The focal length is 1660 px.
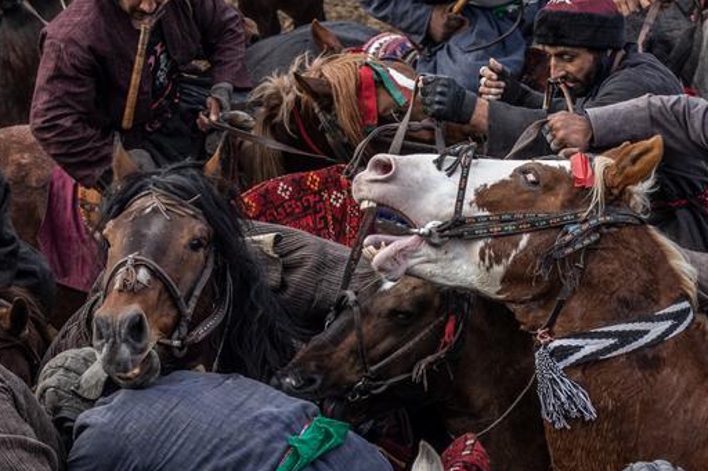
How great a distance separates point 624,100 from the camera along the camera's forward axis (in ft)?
18.5

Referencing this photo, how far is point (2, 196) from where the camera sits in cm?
612

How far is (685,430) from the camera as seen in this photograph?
14.8 feet

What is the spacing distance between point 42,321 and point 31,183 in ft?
4.80

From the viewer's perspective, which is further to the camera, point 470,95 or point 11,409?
point 470,95

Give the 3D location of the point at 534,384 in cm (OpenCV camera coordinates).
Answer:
(54, 45, 494)

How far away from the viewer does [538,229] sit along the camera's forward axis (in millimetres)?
4448

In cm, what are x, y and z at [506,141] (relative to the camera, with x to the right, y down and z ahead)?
(52, -32, 562)

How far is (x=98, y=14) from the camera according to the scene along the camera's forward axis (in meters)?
6.81

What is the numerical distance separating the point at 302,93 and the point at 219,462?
2238 mm

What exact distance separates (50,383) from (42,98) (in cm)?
205

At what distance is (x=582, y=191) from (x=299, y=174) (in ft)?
6.57

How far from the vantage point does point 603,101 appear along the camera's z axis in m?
5.70

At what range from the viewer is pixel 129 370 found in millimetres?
4695

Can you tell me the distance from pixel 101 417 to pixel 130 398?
0.10 meters

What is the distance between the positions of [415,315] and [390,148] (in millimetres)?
1129

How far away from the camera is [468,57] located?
7006mm

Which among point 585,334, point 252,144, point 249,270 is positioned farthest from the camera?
point 252,144

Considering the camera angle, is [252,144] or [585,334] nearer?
[585,334]

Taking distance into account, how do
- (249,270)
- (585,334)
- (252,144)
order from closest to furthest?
(585,334), (249,270), (252,144)

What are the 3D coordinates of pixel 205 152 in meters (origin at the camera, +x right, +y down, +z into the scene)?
(-0.64, -0.36, 7.34)

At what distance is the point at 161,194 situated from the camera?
5.25m

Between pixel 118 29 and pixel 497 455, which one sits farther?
pixel 118 29
